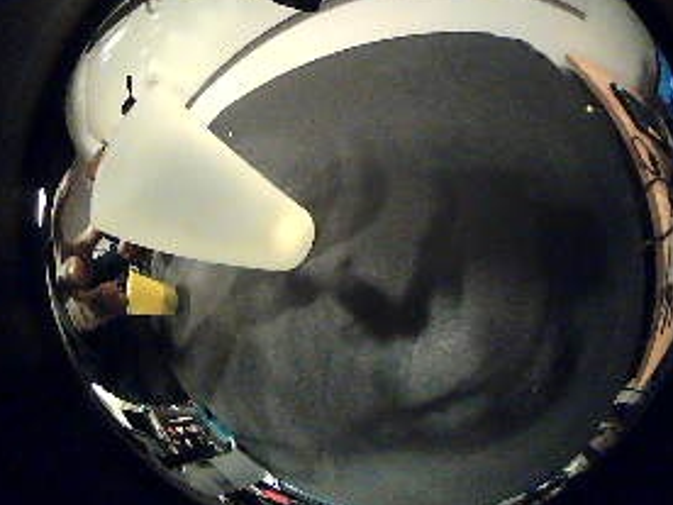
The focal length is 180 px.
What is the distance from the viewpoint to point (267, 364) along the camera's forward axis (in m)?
0.188

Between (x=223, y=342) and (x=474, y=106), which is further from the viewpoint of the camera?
(x=223, y=342)

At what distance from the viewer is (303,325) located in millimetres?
177

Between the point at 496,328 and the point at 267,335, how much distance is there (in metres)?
0.213

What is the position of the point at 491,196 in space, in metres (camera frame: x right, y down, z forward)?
(0.132, -0.042, 0.119)

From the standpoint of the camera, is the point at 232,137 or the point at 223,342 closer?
the point at 223,342

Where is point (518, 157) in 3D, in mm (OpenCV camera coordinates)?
(175, -82, 108)

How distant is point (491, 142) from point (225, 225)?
23.7cm

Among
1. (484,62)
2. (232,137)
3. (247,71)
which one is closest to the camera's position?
(484,62)

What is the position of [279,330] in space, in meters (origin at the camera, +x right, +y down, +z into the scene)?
(-0.060, 0.082, 0.187)

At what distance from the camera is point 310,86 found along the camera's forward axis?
292mm

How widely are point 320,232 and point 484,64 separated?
14.33 inches

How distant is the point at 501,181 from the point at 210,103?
3.614 ft

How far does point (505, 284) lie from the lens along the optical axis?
0.108 metres

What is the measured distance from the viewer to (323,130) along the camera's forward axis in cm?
22.6

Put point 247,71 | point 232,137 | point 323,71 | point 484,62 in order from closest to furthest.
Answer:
point 484,62 < point 323,71 < point 232,137 < point 247,71

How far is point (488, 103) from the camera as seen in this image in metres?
0.123

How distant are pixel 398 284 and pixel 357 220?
0.068m

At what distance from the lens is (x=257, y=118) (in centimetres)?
35.5

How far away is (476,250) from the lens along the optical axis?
0.121 m

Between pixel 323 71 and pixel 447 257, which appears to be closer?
pixel 447 257

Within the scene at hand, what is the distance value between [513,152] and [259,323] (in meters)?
0.323

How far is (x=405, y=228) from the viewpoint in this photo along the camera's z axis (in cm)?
15.0
